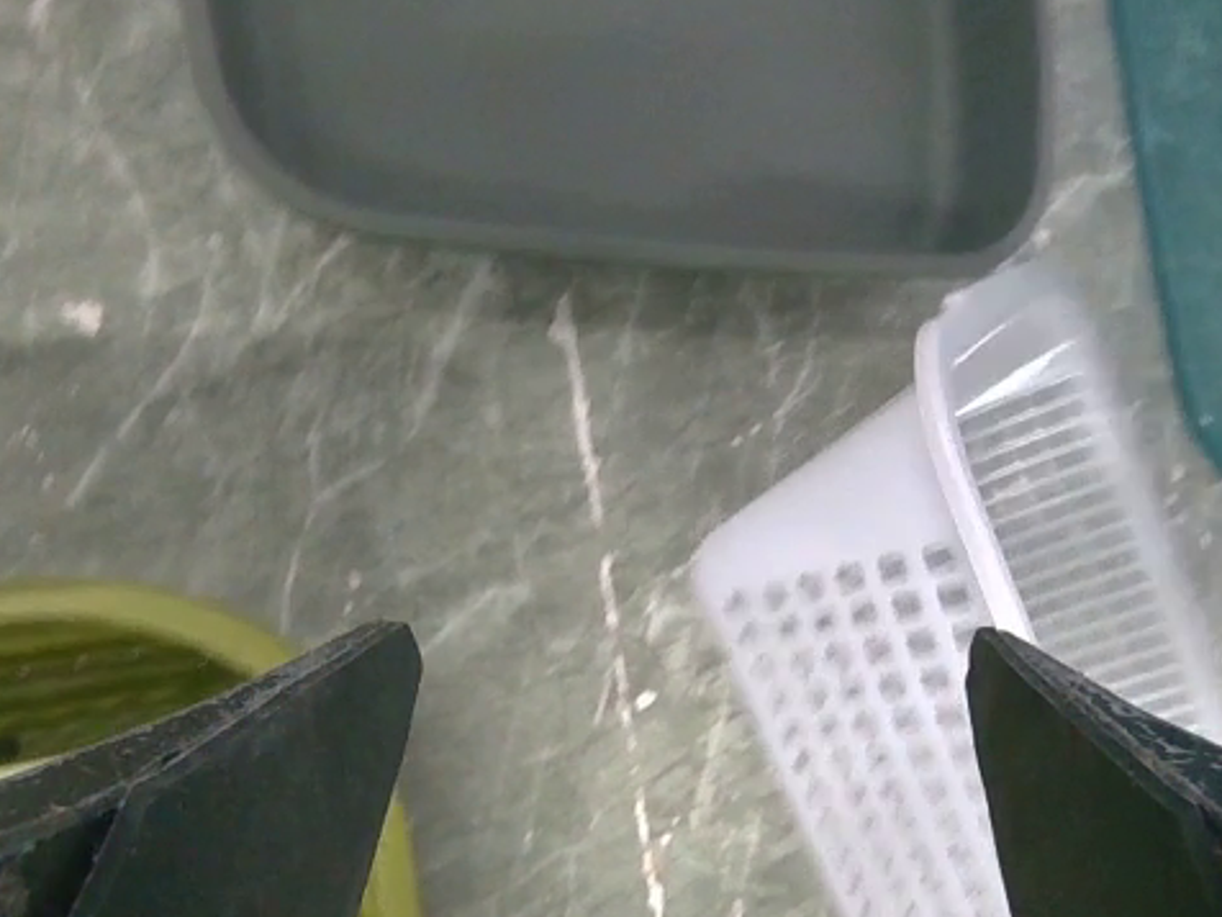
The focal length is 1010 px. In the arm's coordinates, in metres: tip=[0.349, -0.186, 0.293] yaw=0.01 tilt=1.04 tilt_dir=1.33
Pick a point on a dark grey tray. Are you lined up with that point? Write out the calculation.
Dark grey tray: at (722, 83)
Spot straight below the gripper: (477, 646)
Error right in the picture ≈ 0.100 m
Error up in the picture ≈ 0.259 m
Picture right, in the arm's axes = (cos(yaw), sin(yaw)) = (cos(0.01), sin(0.01)) = (1.000, 0.010)
Picture up, in the arm's axes = (-sin(yaw), cos(yaw)) = (-0.010, 1.000)
Move = error right · picture right + error up · picture up = 0.100 · (1.000, 0.010) + 0.259 · (-0.010, 1.000) = (0.097, 0.260) m
New position = tip + move = (0.349, -0.186) + (0.097, 0.260) = (0.446, 0.074) m
Distance to move = √(0.097² + 0.260²) = 0.278 m
Lined up (within 0.02 m)? 0.278 ≥ 0.02, so no
